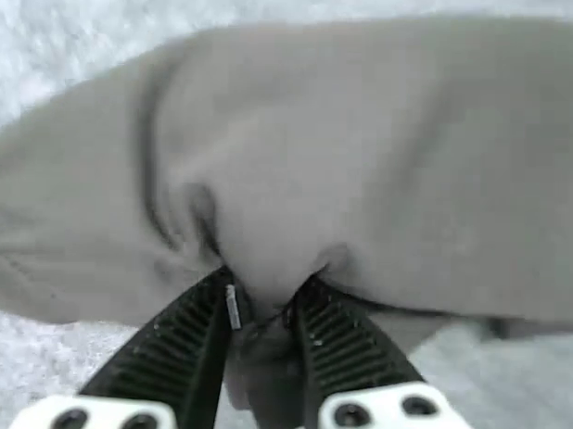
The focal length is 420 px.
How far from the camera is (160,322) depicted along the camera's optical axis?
105 millimetres

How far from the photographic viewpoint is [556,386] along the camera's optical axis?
16.1 cm

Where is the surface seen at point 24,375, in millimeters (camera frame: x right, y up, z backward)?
(-101, -62, -163)

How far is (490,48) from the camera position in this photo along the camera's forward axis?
13.6cm

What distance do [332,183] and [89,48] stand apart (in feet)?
0.300

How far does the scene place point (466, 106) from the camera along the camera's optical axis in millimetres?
138

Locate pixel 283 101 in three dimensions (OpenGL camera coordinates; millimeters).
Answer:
(-1, 37, -137)

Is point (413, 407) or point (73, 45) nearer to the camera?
point (413, 407)

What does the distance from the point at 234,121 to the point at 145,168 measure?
36mm

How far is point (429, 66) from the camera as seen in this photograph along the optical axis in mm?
135

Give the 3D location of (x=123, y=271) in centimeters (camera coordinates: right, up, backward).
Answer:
(-5.8, -2.0, -14.9)

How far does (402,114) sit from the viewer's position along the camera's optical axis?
135 mm

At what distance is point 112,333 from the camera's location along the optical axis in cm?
15.8

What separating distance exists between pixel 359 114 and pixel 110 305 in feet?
0.366

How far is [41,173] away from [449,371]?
16.5 cm

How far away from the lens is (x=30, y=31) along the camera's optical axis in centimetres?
13.6

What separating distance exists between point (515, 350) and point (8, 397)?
19.4 cm

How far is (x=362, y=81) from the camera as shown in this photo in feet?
0.447

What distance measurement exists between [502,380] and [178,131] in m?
0.149

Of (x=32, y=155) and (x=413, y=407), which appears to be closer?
(x=413, y=407)

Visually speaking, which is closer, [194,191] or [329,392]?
[329,392]
